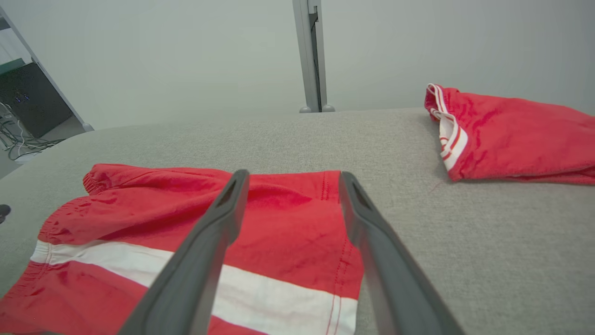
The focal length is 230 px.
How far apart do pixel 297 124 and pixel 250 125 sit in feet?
0.290

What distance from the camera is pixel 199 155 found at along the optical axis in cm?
34.3

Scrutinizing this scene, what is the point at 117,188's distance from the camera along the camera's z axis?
259mm

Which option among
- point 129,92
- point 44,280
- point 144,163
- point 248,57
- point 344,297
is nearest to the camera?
point 344,297

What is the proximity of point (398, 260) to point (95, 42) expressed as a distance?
97.5 cm

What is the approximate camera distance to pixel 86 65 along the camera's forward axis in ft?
2.372

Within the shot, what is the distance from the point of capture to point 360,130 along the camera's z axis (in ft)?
1.117

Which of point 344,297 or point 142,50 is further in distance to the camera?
point 142,50

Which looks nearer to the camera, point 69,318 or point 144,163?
point 69,318

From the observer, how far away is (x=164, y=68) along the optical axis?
0.720m

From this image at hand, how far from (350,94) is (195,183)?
55.2cm

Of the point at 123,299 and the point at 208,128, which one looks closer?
the point at 123,299

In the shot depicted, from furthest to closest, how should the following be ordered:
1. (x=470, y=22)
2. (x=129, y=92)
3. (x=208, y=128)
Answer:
(x=129, y=92), (x=470, y=22), (x=208, y=128)

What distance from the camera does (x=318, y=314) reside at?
14.8 cm

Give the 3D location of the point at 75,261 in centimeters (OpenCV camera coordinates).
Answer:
(-19.5, 8.6, 19.7)

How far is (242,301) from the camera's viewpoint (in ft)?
0.503

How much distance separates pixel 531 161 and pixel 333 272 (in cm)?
22.3

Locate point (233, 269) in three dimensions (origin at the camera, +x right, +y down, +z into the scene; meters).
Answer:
(-0.045, 0.077, 0.169)

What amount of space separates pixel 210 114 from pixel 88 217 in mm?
641

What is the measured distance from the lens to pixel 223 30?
2.029ft

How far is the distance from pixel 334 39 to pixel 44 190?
25.95 inches

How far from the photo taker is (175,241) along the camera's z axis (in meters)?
0.197

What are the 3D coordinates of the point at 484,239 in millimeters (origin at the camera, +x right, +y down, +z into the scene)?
(156, 61, 182)
